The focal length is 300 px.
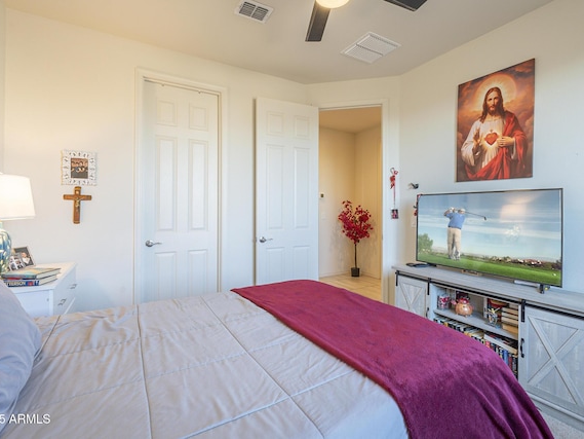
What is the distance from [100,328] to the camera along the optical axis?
1.32 meters

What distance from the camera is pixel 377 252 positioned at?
17.4ft

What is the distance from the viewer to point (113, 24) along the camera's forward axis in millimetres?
2496

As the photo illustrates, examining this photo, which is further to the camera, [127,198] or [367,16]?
[127,198]

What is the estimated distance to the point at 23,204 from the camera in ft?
6.14

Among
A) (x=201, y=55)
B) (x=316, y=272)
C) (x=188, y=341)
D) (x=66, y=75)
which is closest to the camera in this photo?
(x=188, y=341)

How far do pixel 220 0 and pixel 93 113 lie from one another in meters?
1.38

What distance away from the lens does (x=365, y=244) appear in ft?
18.2

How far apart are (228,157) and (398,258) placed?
2.11 meters

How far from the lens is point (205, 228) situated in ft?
10.1

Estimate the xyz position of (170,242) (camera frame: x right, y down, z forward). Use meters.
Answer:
(-1.14, 0.21, 2.94)

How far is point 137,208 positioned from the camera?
2.74 meters

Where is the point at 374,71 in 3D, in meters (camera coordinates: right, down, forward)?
(0.87, -1.56, 3.19)

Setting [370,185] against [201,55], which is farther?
[370,185]

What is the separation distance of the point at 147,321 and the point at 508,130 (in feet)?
9.14

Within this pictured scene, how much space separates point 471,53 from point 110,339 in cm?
328

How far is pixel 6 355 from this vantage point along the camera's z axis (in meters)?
0.84

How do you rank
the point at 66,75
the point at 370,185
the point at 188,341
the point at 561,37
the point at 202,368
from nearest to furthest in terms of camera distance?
1. the point at 202,368
2. the point at 188,341
3. the point at 561,37
4. the point at 66,75
5. the point at 370,185

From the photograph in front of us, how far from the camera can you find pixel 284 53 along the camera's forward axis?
2.89 m

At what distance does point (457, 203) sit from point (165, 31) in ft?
9.24

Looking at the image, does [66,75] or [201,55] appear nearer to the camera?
[66,75]

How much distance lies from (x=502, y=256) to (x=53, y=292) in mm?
2936

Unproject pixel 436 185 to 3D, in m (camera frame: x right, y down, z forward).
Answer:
(1.41, -0.33, 2.89)
